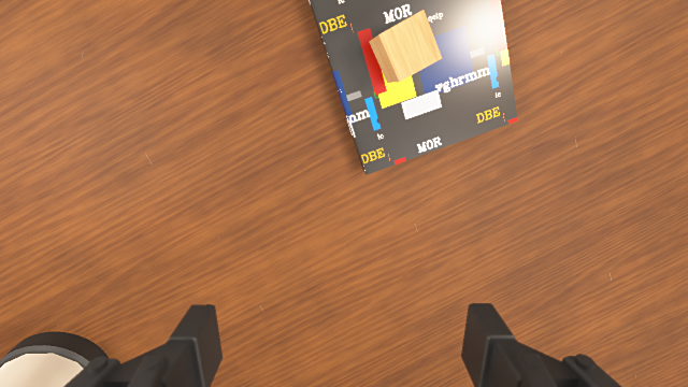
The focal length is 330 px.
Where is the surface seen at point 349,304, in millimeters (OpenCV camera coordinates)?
(6, 113, 333)

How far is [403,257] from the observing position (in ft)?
1.063

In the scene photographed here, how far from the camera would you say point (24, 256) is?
27.7 cm

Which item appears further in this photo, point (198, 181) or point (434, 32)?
point (198, 181)

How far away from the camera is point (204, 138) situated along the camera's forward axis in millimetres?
266

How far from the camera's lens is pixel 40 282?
0.286m

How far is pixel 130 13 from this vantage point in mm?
234

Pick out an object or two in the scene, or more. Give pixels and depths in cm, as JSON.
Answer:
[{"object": "book", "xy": [428, 96], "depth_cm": 26.3}, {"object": "cube", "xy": [405, 48], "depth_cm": 21.9}]

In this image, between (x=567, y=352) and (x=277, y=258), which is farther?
(x=567, y=352)

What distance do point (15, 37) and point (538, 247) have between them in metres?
0.478

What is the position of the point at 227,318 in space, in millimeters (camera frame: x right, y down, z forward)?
(-114, 123, 320)

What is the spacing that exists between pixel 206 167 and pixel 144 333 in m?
0.179

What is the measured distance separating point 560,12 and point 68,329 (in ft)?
1.695

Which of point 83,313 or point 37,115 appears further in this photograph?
point 83,313

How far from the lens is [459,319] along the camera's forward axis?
35.7cm

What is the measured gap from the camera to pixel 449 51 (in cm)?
25.5

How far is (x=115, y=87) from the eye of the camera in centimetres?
24.7

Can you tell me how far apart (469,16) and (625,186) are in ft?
0.797
